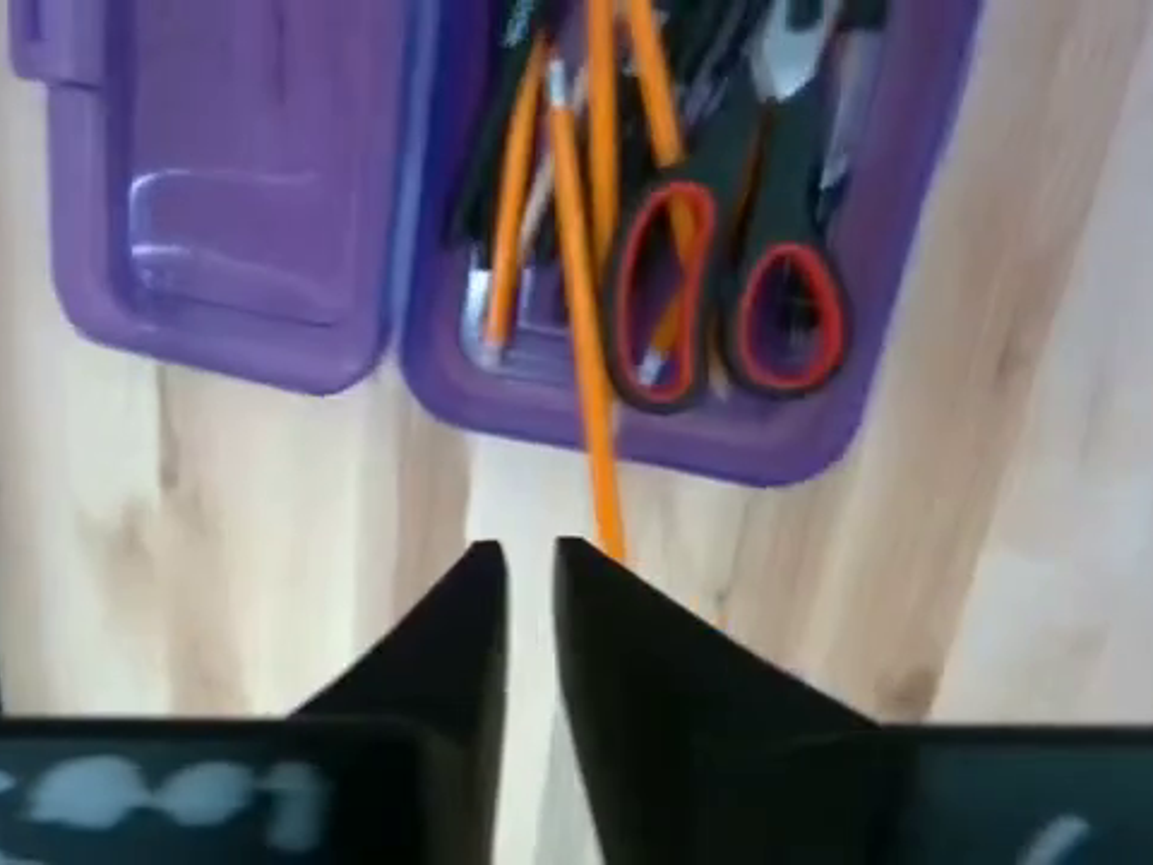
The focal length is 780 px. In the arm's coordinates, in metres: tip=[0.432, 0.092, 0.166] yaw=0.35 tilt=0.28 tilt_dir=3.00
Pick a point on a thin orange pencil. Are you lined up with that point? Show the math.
Thin orange pencil: pixel (524, 109)
Spot straight below the gripper: (607, 406)
Gap right in the picture ≈ -0.029 m
Gap up in the picture ≈ 0.090 m
Picture right, in the arm's axes = (cos(yaw), sin(yaw)) = (cos(0.35), sin(0.35)) = (0.939, 0.343)
Picture up, in the arm's axes = (-sin(yaw), cos(yaw)) = (-0.343, 0.939)
Move = gap right × picture right + gap up × picture up = -0.029 × (0.939, 0.343) + 0.090 × (-0.343, 0.939) = (-0.058, 0.075) m
Target = tip + move = (0.432, 0.092) + (-0.058, 0.075) = (0.374, 0.167) m
Distance to move = √((-0.058)² + 0.075²) = 0.095 m
Lined up (within 0.02 m)? 0.095 ≥ 0.02, so no
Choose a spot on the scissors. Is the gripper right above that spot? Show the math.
Scissors: pixel (743, 181)
Spot straight below the gripper: (607, 406)
Gap right in the picture ≈ 0.036 m
Gap up in the picture ≈ 0.066 m
Picture right, in the arm's axes = (cos(yaw), sin(yaw)) = (cos(0.35), sin(0.35)) = (0.939, 0.343)
Picture up, in the arm's axes = (-sin(yaw), cos(yaw)) = (-0.343, 0.939)
Move = gap right × picture right + gap up × picture up = 0.036 × (0.939, 0.343) + 0.066 × (-0.343, 0.939) = (0.011, 0.074) m
Target = tip + move = (0.432, 0.092) + (0.011, 0.074) = (0.443, 0.166) m
Distance to move = √(0.011² + 0.074²) = 0.075 m
Lined up (within 0.02 m)? 0.075 ≥ 0.02, so no
